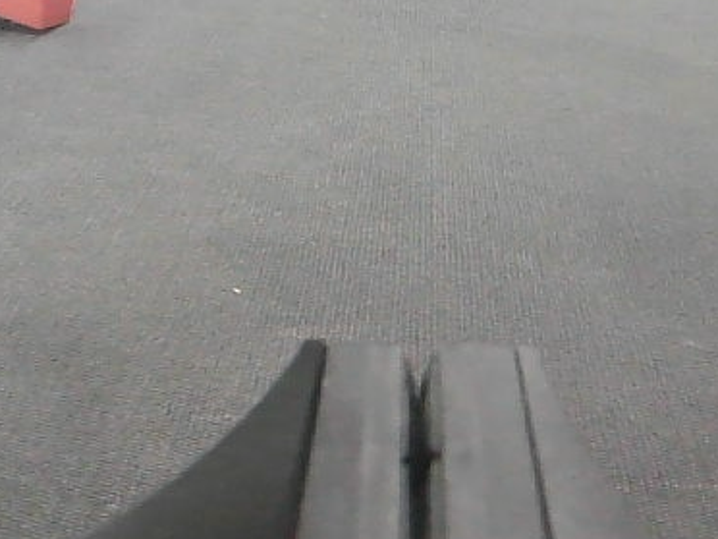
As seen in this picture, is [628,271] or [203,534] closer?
[203,534]

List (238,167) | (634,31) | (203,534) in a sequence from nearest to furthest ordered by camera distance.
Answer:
1. (203,534)
2. (238,167)
3. (634,31)

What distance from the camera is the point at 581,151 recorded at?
476 millimetres

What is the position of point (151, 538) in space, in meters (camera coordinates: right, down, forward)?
(-0.016, 0.021, 0.076)

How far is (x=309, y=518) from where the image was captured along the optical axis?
0.270 feet

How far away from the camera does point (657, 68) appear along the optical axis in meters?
0.584

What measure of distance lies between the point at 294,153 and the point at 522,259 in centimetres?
13.3

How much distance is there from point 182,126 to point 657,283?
0.801 feet

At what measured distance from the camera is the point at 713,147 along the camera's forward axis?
19.15 inches

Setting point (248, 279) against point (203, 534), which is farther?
point (248, 279)

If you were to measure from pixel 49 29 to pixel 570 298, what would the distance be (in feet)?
1.276

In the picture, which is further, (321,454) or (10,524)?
(10,524)

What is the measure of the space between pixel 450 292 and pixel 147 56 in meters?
0.288

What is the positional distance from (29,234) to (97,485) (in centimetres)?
14.9

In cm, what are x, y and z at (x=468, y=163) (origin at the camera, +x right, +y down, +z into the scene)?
(5.3, -5.2, 46.0)

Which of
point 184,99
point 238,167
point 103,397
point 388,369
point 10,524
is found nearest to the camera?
point 388,369

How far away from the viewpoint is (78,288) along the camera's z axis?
0.355 m

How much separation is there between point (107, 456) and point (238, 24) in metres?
0.405

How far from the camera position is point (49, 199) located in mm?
410

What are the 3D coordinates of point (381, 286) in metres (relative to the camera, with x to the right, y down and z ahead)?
(0.008, 0.007, 0.361)

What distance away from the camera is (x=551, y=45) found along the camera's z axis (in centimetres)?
61.2

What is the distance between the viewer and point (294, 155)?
0.459 meters

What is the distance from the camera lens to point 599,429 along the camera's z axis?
11.90 inches
